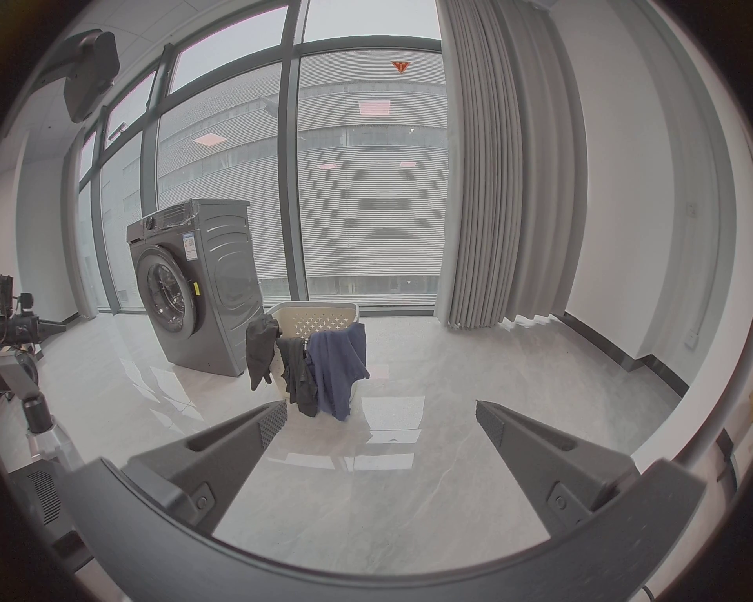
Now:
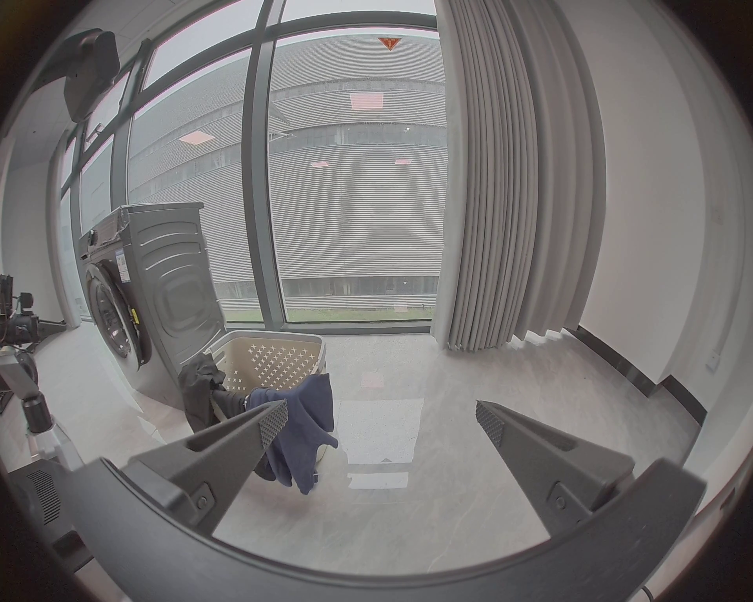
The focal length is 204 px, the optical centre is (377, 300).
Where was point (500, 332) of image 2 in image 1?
[492, 314]
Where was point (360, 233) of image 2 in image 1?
[376, 231]
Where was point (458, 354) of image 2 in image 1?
[457, 331]
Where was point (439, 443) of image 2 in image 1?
[442, 390]
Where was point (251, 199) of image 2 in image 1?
[287, 200]
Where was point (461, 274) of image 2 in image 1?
[458, 263]
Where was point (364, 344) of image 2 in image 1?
[378, 323]
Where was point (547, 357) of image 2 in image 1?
[534, 335]
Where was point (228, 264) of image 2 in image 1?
[259, 255]
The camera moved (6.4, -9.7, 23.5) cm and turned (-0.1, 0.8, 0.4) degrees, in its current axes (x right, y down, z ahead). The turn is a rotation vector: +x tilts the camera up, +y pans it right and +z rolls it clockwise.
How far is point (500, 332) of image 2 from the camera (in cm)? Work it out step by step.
In image 1: (492, 314)
Lens distortion: too large to triangulate
Depth ≈ 103.6 cm
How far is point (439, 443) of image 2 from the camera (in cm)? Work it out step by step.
In image 1: (442, 390)
Lens distortion: too large to triangulate
Depth ≈ 59.1 cm
